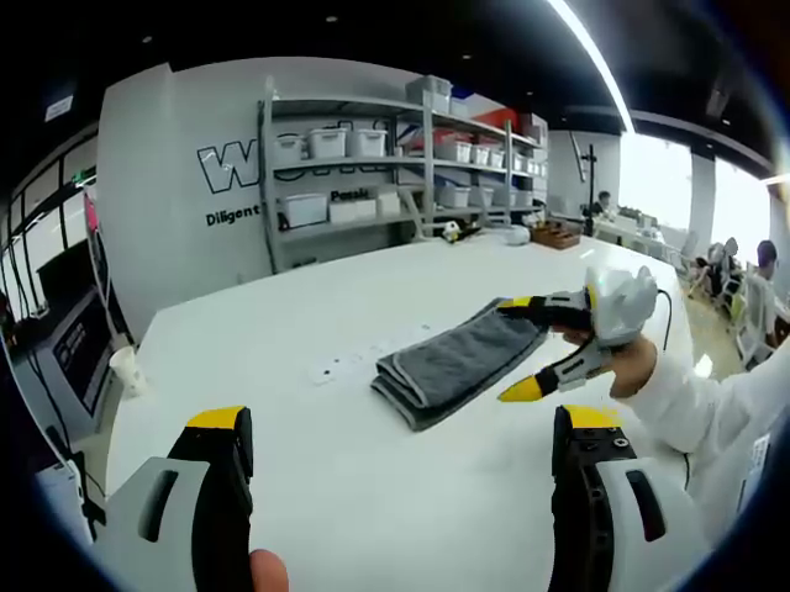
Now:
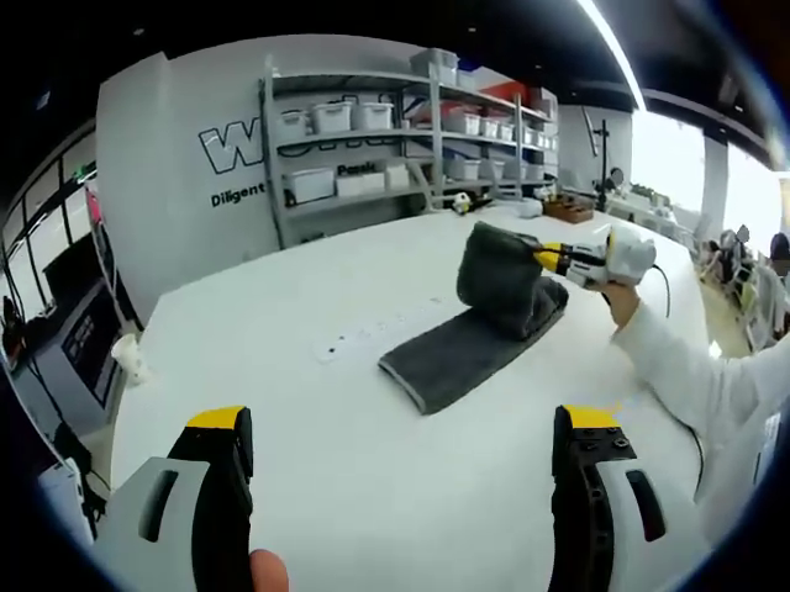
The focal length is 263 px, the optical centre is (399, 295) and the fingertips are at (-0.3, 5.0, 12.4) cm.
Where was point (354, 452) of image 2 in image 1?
[349, 464]
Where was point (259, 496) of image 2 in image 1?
[259, 497]
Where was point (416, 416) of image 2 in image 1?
[408, 432]
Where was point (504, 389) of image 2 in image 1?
[493, 406]
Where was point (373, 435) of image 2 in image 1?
[367, 450]
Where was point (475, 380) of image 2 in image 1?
[465, 398]
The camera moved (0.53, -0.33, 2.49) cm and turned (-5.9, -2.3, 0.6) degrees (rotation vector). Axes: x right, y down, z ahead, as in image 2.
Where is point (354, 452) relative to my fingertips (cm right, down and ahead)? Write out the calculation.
Match in image 1: (349, 464)
Lens distortion: too large to triangulate
Estimated depth ≈ 25.3 cm
Right of the camera ≈ -5.0 cm
Down from the camera ≈ 17.5 cm
Offset = (right, down, depth) − fingertips = (-5.0, 17.5, 25.3) − (-0.3, 5.0, 12.4) = (-4.7, 12.5, 12.9) cm
Would the fingertips close on that exact spot? no
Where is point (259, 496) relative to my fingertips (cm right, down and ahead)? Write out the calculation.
Match in image 1: (259, 497)
Lens distortion: too large to triangulate
Estimated depth ≈ 19.1 cm
Right of the camera ≈ -15.2 cm
Down from the camera ≈ 21.9 cm
Offset = (right, down, depth) − fingertips = (-15.2, 21.9, 19.1) − (-0.3, 5.0, 12.4) = (-14.9, 16.9, 6.7) cm
Would the fingertips close on that exact spot? no
